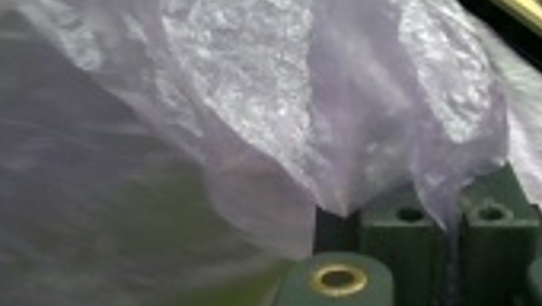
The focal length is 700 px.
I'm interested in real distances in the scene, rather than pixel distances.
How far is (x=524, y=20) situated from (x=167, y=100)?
145.3 centimetres

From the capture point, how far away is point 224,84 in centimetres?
10.4

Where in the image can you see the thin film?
[212, 33]

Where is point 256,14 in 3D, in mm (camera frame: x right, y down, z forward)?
(-2, -22, 111)

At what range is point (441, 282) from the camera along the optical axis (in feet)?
0.274

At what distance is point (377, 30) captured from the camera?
10.1 cm

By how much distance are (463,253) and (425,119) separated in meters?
0.020

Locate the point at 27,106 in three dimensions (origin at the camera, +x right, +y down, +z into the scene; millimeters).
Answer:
(-42, -8, 127)

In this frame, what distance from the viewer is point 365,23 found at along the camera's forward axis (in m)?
0.103

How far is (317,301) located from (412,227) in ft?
0.059

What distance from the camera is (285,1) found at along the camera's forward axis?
0.364 ft

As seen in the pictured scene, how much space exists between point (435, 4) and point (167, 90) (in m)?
0.043

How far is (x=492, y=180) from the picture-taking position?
8.9 cm

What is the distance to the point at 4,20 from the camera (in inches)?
4.93

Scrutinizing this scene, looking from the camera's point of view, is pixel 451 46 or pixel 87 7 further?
pixel 87 7

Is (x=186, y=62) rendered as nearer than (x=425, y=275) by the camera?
No

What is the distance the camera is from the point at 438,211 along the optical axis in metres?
0.087
